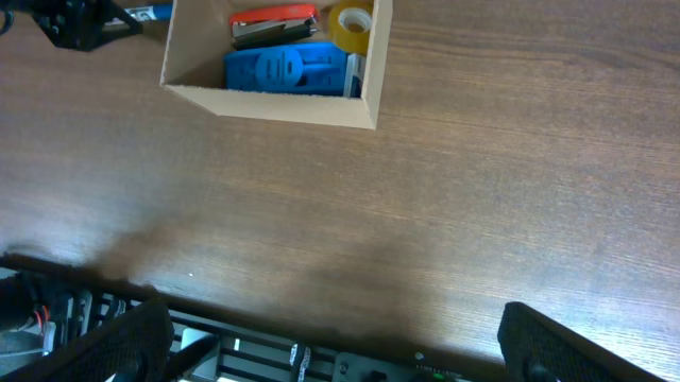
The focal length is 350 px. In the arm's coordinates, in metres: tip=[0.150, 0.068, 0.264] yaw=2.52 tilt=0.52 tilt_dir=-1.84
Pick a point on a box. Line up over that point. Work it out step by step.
Box: at (199, 36)
Where the gripper would land: (388, 237)
Error right in the picture ≈ -0.193 m
Error up in the picture ≈ 0.210 m
Picture right, in the arm's axes = (cos(yaw), sin(yaw)) = (cos(2.52), sin(2.52)) = (-0.813, 0.582)
Picture up, in the arm's axes = (-sin(yaw), cos(yaw)) = (-0.582, -0.813)
Move = error right × picture right + error up × picture up = -0.193 × (-0.813, 0.582) + 0.210 × (-0.582, -0.813) = (0.035, -0.283) m
Target = tip + move = (0.150, 0.068) + (0.035, -0.283) = (0.185, -0.215) m
Distance to move = √(0.035² + (-0.283)²) = 0.285 m
Lined up to begin with (within 0.02 m)? 0.285 ≥ 0.02, so no
